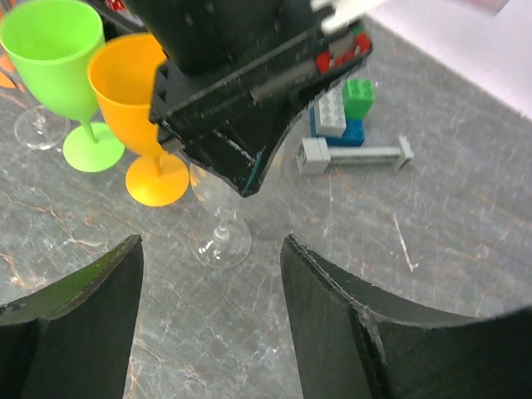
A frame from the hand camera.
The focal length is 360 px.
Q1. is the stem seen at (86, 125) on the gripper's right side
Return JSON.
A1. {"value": false}

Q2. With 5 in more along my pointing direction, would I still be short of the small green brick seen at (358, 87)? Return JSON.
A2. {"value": true}

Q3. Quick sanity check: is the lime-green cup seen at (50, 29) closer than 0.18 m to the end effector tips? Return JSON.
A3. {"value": false}

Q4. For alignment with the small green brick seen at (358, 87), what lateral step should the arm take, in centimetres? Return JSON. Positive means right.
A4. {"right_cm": 17.8}

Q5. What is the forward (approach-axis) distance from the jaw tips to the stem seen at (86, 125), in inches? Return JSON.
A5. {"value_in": 9.1}

